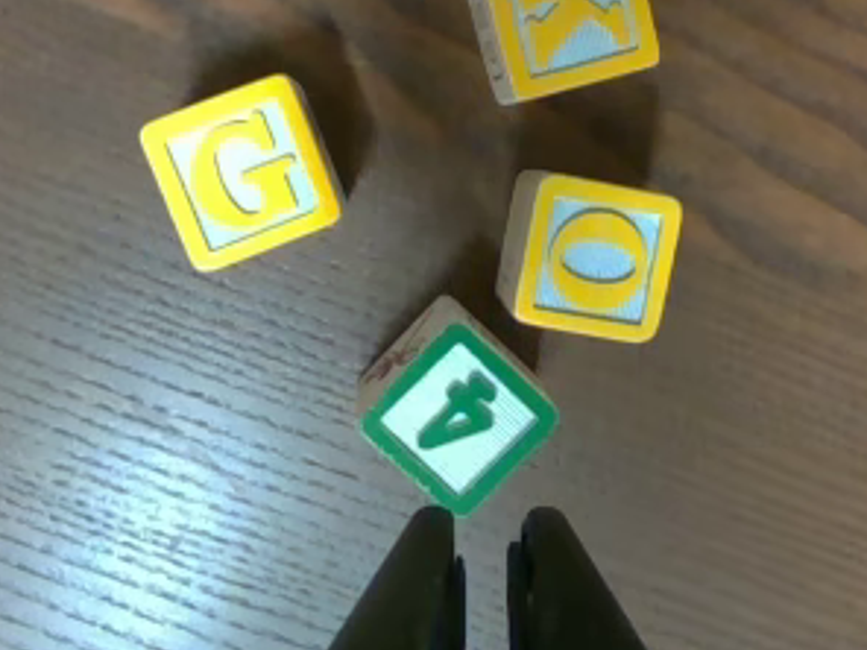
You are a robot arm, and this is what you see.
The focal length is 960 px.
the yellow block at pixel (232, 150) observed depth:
178 millimetres
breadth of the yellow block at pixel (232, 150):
30 millimetres
